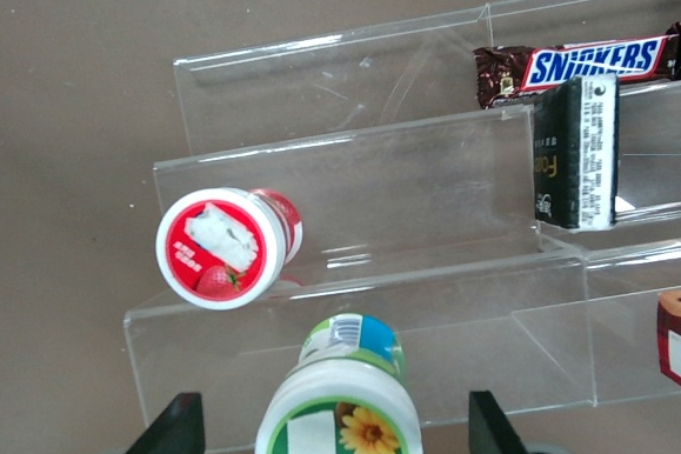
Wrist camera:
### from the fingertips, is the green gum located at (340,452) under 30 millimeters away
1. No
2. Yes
2

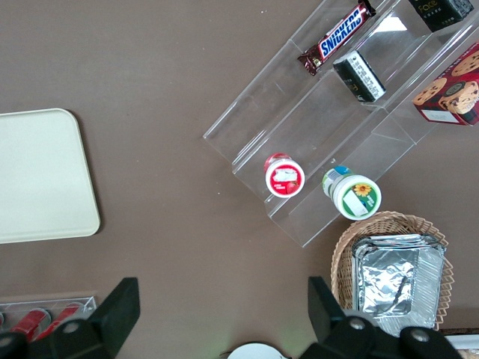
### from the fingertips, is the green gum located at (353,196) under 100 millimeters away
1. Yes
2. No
2

